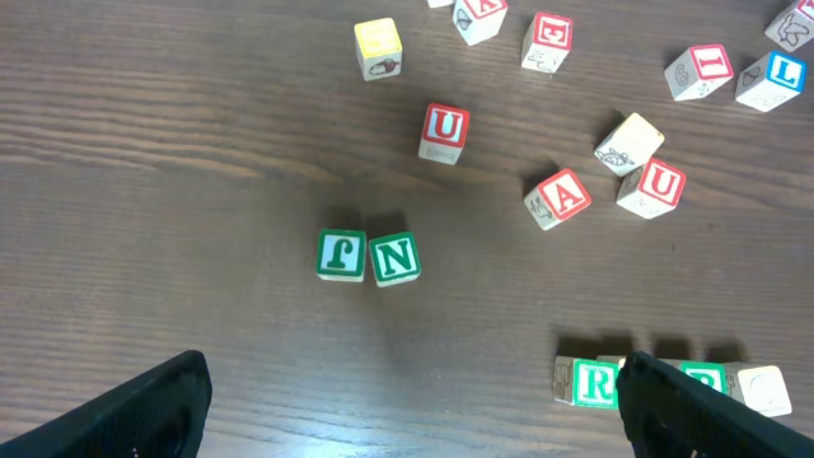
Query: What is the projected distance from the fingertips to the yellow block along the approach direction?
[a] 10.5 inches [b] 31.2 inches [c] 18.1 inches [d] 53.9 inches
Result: a
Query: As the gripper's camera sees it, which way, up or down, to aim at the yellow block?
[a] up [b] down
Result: a
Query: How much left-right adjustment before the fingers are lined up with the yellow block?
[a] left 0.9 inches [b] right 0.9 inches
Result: a
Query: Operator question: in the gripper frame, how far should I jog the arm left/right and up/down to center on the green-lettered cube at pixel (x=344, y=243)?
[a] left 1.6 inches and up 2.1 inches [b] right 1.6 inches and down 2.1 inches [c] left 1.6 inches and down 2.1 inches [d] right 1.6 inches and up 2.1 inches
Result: c
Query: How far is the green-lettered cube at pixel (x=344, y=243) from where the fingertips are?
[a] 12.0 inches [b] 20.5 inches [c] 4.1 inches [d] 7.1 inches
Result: d
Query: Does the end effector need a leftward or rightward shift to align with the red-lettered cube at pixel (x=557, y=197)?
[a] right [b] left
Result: a
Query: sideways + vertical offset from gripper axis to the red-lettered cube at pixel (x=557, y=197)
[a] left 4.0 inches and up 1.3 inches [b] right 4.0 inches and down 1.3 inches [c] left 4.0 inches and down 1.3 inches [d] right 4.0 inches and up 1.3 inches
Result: b
